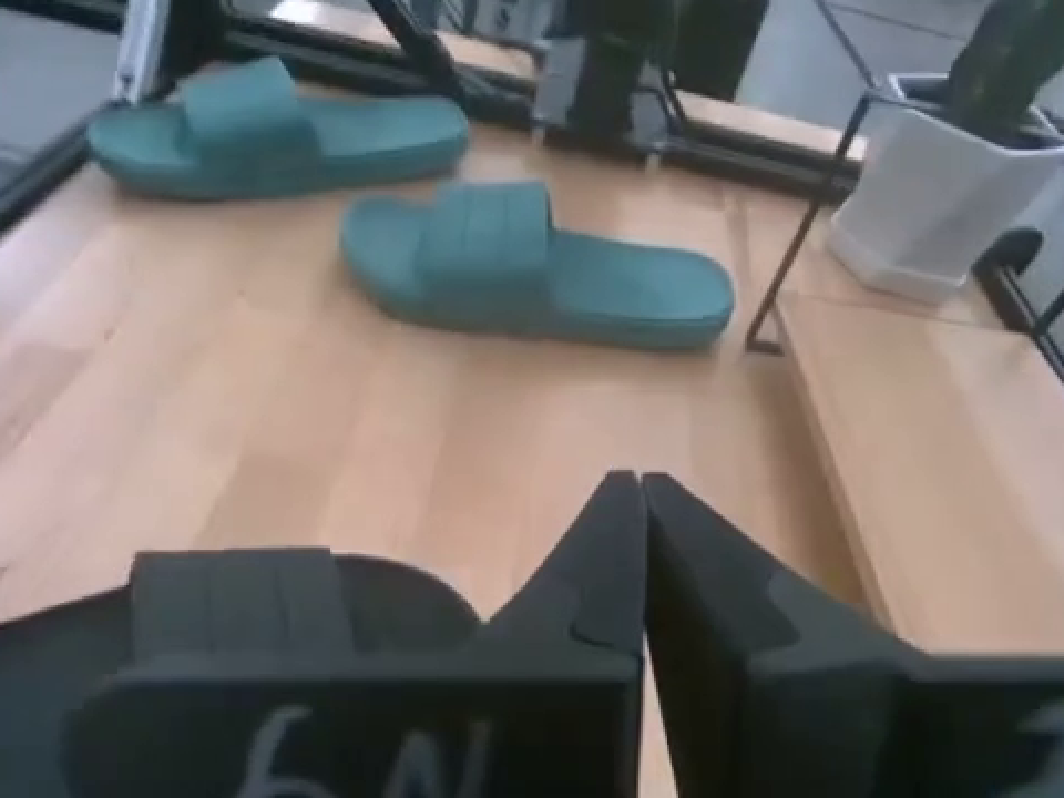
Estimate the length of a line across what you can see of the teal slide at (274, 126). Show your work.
True span ≈ 25.3 cm
Endpoints: (90, 151), (453, 103)
Apparent span = √((453 - 90)² + (151 - 103)²) = 366 px
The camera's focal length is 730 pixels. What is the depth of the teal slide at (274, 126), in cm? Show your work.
Depth = focal length × true span / apparent span = 730 × 25.3 / 366 = 50.5 cm
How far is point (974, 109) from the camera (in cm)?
52.3
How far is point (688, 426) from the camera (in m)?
0.438
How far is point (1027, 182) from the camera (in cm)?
52.7
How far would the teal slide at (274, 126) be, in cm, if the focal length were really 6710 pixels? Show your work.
Depth = focal length × true span / apparent span = 6710 × 25.3 / 366 = 463.8 cm
